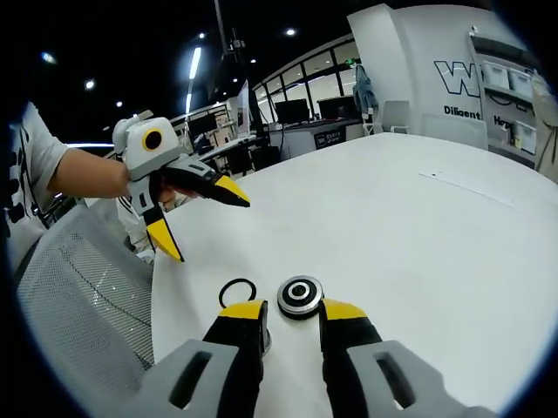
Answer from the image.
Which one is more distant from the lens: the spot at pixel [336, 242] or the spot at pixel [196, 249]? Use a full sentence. Measured from the camera, the farther of the spot at pixel [336, 242] and the spot at pixel [196, 249] is the spot at pixel [196, 249].
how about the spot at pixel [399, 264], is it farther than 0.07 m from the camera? yes
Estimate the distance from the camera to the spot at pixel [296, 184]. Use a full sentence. The spot at pixel [296, 184] appears at a camera distance of 0.434 m.
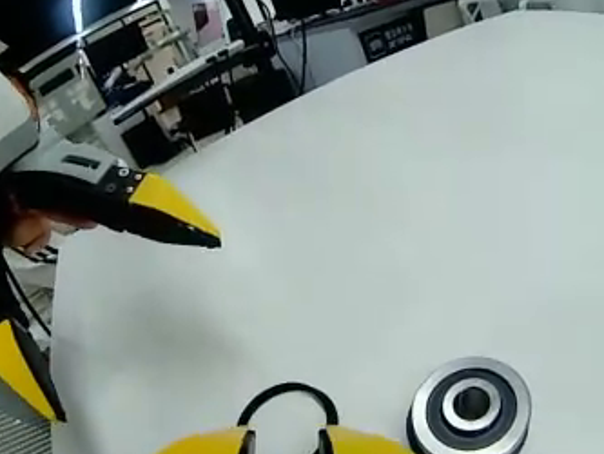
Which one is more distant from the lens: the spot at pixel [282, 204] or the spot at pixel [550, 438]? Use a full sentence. Measured from the camera, the farther of the spot at pixel [282, 204] and the spot at pixel [550, 438] is the spot at pixel [282, 204].
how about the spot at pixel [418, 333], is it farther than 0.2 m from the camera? no
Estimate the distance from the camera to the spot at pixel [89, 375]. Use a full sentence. The spot at pixel [89, 375] appears at a camera distance of 0.211 m.
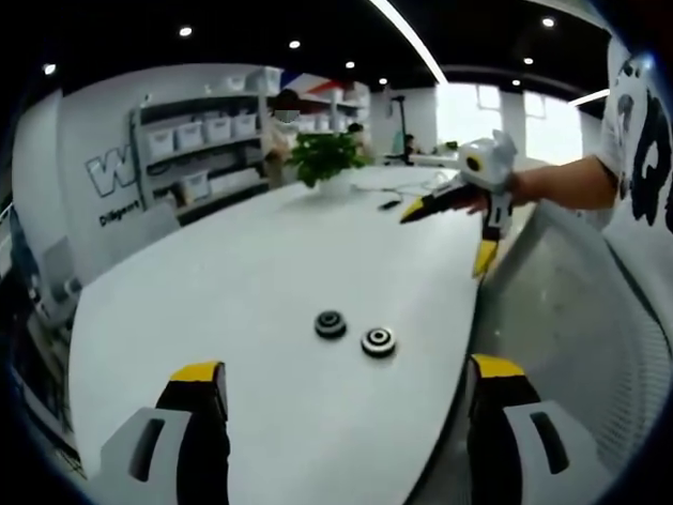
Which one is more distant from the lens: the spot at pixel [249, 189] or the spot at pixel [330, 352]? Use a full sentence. Measured from the camera, the farther of the spot at pixel [249, 189] and the spot at pixel [330, 352] is the spot at pixel [249, 189].
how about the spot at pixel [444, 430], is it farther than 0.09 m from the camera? yes
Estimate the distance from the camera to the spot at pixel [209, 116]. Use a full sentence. The spot at pixel [209, 116] appears at a camera distance of 2.021 m.
